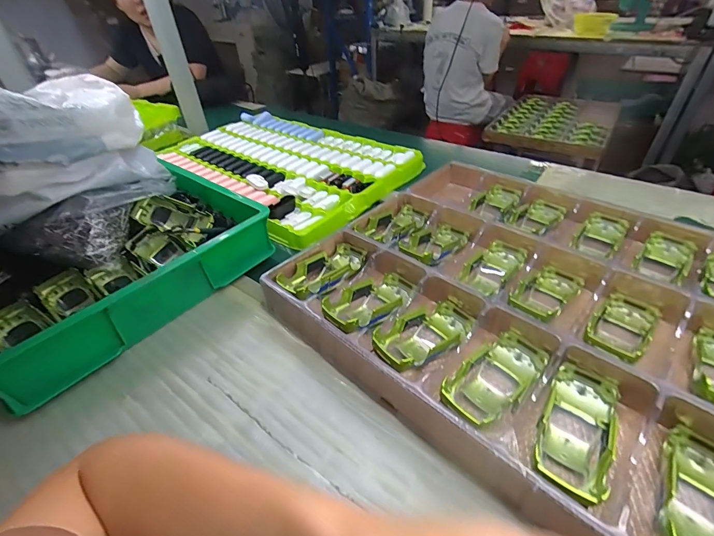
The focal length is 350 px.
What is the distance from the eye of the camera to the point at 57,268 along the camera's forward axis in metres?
0.47

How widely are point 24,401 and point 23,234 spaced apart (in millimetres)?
231

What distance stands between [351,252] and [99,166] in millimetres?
373

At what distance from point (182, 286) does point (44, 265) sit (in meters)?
0.20

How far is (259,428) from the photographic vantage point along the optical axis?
13.52 inches

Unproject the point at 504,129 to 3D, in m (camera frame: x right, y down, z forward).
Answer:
(0.657, -0.618, 1.561)

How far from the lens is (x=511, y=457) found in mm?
267

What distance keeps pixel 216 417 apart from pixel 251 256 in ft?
0.77

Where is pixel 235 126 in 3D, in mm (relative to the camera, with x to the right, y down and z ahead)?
(-341, -398, 983)

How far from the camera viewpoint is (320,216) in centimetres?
61.4

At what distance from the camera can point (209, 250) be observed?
0.45 metres

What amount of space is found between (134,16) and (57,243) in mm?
1345

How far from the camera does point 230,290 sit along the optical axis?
0.50 metres

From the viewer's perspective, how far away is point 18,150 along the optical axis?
399 mm

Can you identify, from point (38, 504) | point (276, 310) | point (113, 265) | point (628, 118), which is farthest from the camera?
point (628, 118)

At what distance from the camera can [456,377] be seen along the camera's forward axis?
1.131 ft

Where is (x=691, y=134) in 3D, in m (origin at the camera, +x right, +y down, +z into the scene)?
(1.658, -0.664, 1.737)

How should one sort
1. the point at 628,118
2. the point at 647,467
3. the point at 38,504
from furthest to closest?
1. the point at 628,118
2. the point at 647,467
3. the point at 38,504

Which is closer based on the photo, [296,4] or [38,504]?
[38,504]

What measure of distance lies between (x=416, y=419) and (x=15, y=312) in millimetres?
495

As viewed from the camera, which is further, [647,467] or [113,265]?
[113,265]

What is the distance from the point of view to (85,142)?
46.0 cm

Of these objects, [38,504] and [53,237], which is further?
[53,237]
